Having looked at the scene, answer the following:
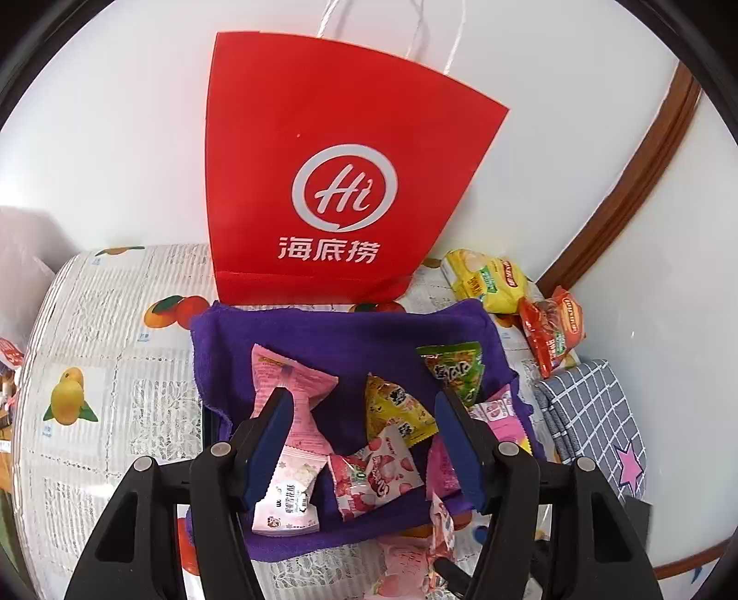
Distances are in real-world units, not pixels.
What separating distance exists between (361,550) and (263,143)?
0.326 m

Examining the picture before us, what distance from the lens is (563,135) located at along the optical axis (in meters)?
0.285

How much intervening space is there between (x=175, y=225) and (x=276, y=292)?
0.607 feet

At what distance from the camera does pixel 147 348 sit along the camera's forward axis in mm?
230

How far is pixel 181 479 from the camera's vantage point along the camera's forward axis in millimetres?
61

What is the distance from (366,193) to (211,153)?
0.127m

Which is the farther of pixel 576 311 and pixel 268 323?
pixel 576 311

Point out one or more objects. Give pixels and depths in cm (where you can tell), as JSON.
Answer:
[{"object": "table", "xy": [116, 333]}, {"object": "plain white wall", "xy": [116, 139]}, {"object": "red restaurant carrier bag", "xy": [323, 162], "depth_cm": 18.3}]

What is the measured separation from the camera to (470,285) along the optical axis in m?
0.392

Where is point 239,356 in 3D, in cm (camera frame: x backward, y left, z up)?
(-24.9, 11.9, -3.4)

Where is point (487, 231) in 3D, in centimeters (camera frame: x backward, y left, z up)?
(-44.4, -21.5, 15.6)

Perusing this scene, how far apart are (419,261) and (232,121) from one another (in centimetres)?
23.2

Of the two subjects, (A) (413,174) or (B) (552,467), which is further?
(A) (413,174)

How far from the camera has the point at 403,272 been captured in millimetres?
312

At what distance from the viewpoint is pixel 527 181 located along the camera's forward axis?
0.362m

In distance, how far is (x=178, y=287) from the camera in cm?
28.6

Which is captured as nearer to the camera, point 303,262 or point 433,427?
point 433,427

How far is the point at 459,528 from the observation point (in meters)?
0.213
